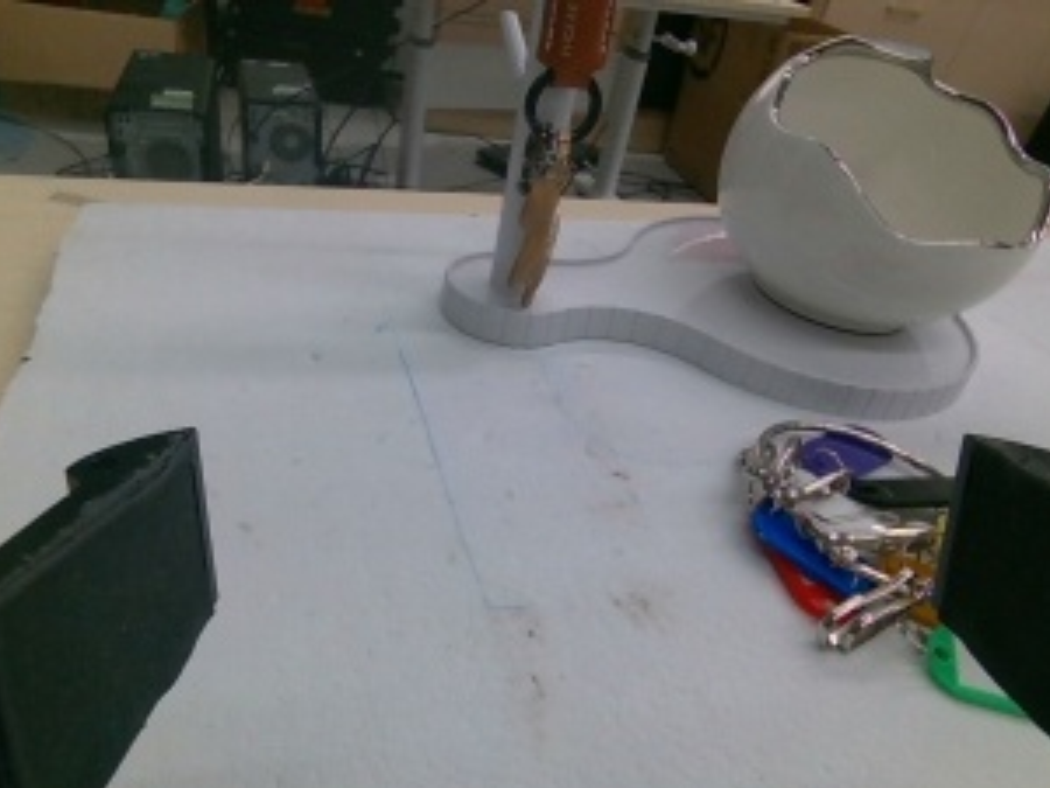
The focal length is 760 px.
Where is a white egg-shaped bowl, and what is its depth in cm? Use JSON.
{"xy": [897, 148], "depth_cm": 36.8}
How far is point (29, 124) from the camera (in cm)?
213.0
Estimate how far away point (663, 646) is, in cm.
20.4
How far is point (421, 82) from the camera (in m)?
1.74
